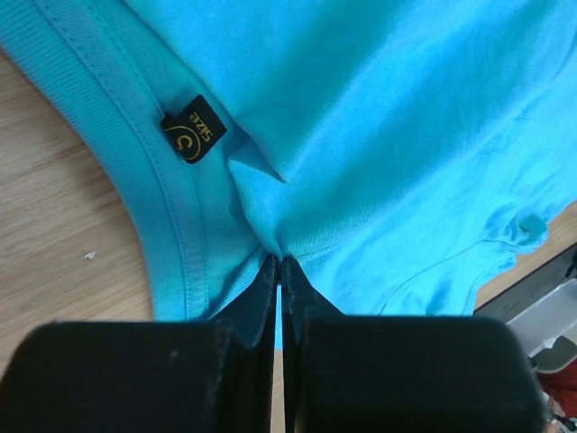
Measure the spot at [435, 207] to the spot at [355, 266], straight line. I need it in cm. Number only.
5.8
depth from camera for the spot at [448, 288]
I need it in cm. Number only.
28.9
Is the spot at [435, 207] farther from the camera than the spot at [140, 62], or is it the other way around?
spot at [435, 207]
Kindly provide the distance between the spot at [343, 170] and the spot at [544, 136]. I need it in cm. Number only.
15.8
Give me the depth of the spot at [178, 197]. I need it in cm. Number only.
12.2
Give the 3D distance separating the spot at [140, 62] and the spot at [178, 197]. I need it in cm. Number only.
4.4
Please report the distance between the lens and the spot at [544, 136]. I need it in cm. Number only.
22.1
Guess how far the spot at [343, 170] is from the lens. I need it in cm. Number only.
15.2
